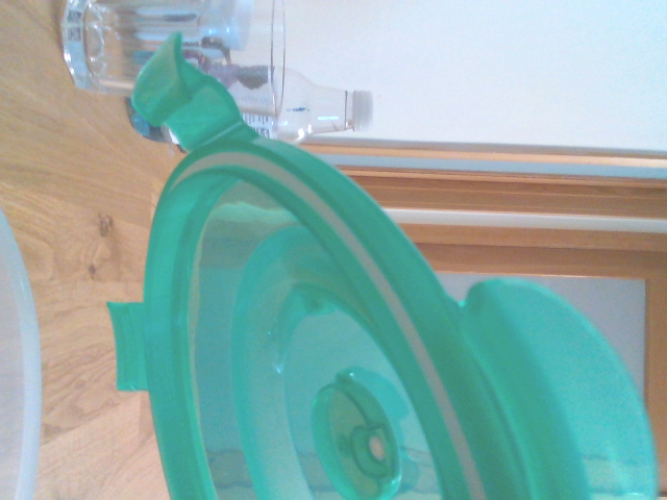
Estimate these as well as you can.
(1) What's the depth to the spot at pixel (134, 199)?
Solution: 57.7 cm.
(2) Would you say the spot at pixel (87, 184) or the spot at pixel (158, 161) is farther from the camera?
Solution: The spot at pixel (158, 161).
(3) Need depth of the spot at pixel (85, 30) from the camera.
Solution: 42.4 cm.
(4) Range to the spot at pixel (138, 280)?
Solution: 59.4 cm.
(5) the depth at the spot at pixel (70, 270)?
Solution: 44.3 cm.
